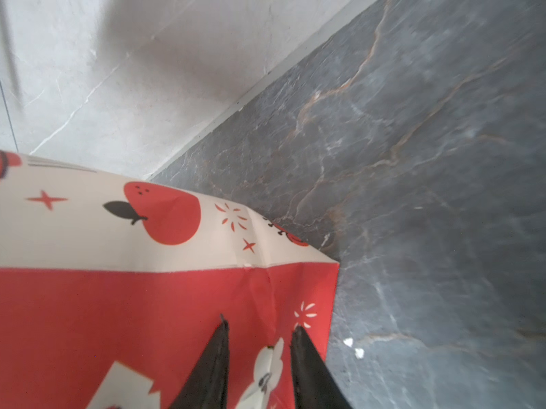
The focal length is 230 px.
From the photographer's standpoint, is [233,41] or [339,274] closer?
[339,274]

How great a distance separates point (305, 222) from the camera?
17.5 centimetres

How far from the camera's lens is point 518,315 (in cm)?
9.6

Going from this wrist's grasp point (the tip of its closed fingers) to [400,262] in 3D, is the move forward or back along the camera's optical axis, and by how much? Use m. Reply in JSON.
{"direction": "forward", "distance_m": 0.033}

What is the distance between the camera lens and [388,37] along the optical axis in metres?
0.151

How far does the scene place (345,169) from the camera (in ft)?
0.522

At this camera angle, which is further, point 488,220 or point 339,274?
point 339,274

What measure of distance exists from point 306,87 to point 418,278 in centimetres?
15.6

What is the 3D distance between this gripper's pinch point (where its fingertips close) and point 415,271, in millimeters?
86

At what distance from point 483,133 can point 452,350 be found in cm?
9.4

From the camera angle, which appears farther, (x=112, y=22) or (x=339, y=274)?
(x=112, y=22)

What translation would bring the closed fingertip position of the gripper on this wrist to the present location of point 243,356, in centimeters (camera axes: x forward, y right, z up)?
(0.5, -0.7, -1.2)

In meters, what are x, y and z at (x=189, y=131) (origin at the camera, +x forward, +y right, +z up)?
(0.373, -0.140, 0.114)

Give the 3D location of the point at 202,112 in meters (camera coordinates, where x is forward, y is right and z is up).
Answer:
(0.332, -0.105, 0.126)

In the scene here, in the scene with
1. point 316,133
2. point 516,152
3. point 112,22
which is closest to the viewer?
point 516,152

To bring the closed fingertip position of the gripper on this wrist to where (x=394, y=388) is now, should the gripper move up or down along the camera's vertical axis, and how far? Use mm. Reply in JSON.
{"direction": "down", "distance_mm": 37}

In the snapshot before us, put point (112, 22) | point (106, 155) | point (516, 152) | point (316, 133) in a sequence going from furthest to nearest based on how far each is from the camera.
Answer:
1. point (106, 155)
2. point (112, 22)
3. point (316, 133)
4. point (516, 152)

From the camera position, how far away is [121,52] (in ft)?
0.774

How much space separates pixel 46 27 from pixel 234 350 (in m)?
0.316

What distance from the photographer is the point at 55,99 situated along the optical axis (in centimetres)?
29.7

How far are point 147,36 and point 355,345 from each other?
0.302 meters

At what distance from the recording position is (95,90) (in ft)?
0.935

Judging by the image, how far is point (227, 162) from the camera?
267 mm

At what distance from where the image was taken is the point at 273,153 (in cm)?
21.3

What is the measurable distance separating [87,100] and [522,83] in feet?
1.386

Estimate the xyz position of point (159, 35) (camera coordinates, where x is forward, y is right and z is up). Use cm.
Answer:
(22.0, -11.2, 15.6)

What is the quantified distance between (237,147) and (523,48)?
213 millimetres
